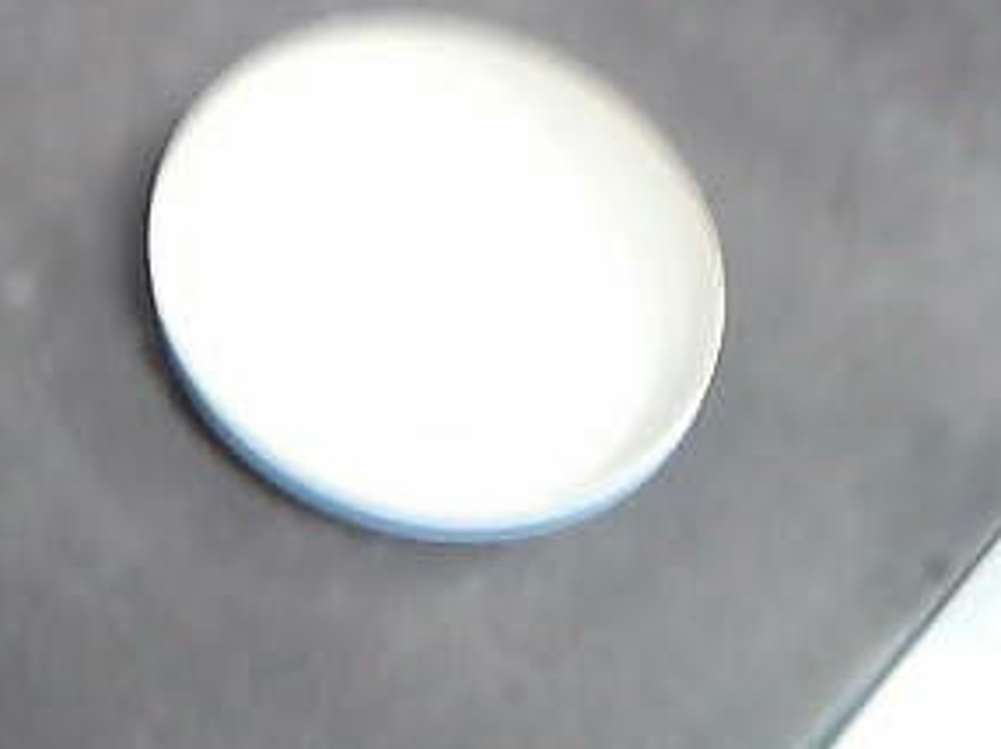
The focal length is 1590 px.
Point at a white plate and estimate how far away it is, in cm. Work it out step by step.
Location: (442, 292)
Edge pixels: (152, 276), (719, 276)
Span in pixels = 719 - 152 = 567 px
Physical span ≈ 20.4 cm
Distance from the camera = focal length · physical span / span in pixels = 1590 · 20.4 / 567 = 57.2 cm
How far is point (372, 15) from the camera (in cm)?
64.4
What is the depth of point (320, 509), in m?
0.533
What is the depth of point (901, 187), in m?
0.646
